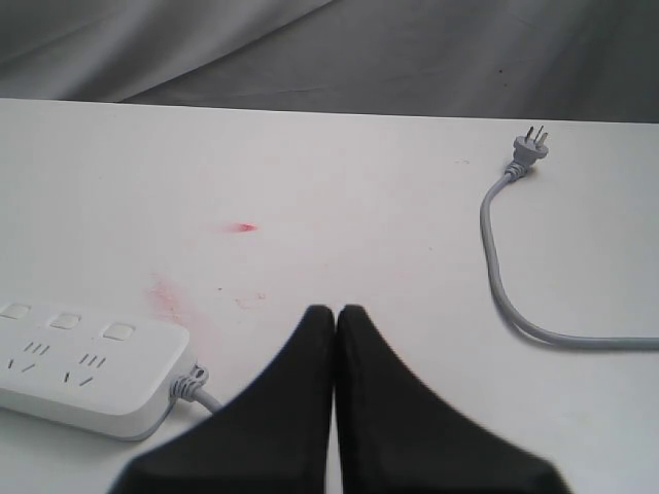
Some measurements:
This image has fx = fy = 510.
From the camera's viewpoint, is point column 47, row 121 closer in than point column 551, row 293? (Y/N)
N
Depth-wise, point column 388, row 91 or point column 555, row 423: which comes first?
point column 555, row 423
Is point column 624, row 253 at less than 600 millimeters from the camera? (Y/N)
Y
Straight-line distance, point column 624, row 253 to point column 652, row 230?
51 millimeters
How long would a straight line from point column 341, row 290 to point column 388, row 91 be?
931 millimeters
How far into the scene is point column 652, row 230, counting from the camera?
452 millimeters
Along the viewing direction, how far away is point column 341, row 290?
401 millimeters
